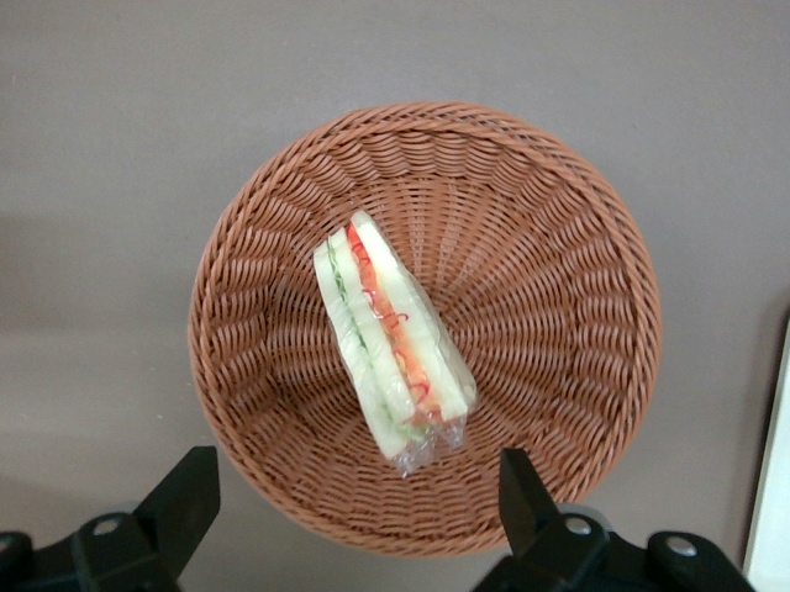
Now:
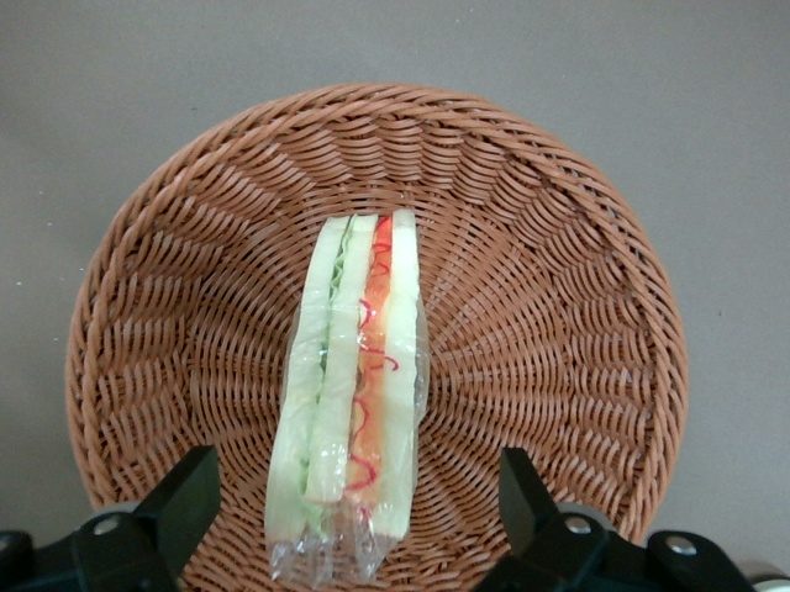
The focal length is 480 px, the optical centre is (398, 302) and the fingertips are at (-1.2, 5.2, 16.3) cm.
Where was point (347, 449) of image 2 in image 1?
[404, 383]
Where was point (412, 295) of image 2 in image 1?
[393, 267]
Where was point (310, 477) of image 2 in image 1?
[391, 412]
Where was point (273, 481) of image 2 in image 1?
[372, 426]
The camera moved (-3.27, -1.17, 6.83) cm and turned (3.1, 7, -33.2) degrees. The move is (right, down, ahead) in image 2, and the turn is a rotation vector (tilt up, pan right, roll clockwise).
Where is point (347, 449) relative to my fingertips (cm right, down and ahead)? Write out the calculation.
In image 1: (404, 383)
Lens distortion: small
Without the rotation = (404, 383) rotated by (-3.1, -7, 33.2) degrees = (294, 383)
Parallax in y = 383 - 449 = -66 px
Pixels from centre = 383 - 302 = 81 px
Depth = (focal length * move down - pixels from centre * move ahead) / parallax = (480 * (-1.17) - 81 * 6.83) / (-66) = (-561.6 - 553.23) / (-66) = -1114.83 / (-66) = 16.9 cm
Right of the camera = (x - centre x) * depth / focal length = (347 - 398) * 16.9 / 480 = -1.8 cm
Down from the camera = (y - centre y) * depth / focal length = (449 - 302) * 16.9 / 480 = 5.2 cm
Offset = (right, down, depth) - fingertips = (-1.8, 5.2, 16.9) - (-1.2, 5.2, 16.3) = (-0.6, 0.0, 0.6) cm
Between the fingers? maybe
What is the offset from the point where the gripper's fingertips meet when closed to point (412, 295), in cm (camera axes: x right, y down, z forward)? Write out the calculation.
In image 1: (393, 267)
Lens distortion: small
Without the rotation = (393, 267) rotated by (-3.1, -7, 33.2) degrees = (350, 278)
Parallax in x = 350 - 412 = -62 px
Pixels from centre = 350 - 398 = -48 px
Depth = (focal length * move right - pixels from centre * move ahead) / parallax = (480 * (-3.27) - (-48) * 6.83) / (-62) = (-1569.6 - (-327.84)) / (-62) = -1241.76 / (-62) = 20.0 cm
Right of the camera = (x - centre x) * depth / focal length = (412 - 398) * 20.0 / 480 = 0.6 cm
Down from the camera = (y - centre y) * depth / focal length = (295 - 302) * 20.0 / 480 = -0.3 cm
Offset = (right, down, depth) - fingertips = (0.6, -0.3, 20.0) - (-1.2, 5.2, 16.3) = (1.8, -5.5, 3.7) cm
Between the fingers? no
